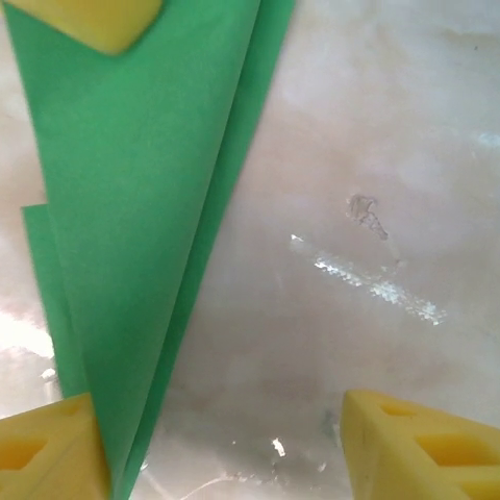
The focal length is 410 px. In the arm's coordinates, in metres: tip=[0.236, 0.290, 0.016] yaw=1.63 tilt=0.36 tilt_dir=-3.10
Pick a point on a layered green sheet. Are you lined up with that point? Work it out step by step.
Layered green sheet: at (144, 132)
Spot straight below the gripper: (231, 393)
Error right in the picture ~ -0.018 m
Error up in the picture ~ 0.062 m
Picture right, in the arm's axes = (cos(yaw), sin(yaw)) = (cos(1.63), sin(1.63)) = (-0.059, 0.998)
Picture up, in the arm's axes = (-sin(yaw), cos(yaw)) = (-0.998, -0.059)
Move = error right * picture right + error up * picture up = -0.018 * (-0.059, 0.998) + 0.062 * (-0.998, -0.059) = (-0.061, -0.022) m
Goal = tip + move = (0.236, 0.290) + (-0.061, -0.022) = (0.175, 0.268) m
Distance to move = sqrt((-0.061)**2 + (-0.022)**2) = 0.065 m
Lined up (within 0.02 m)? 0.065 >= 0.02, so no
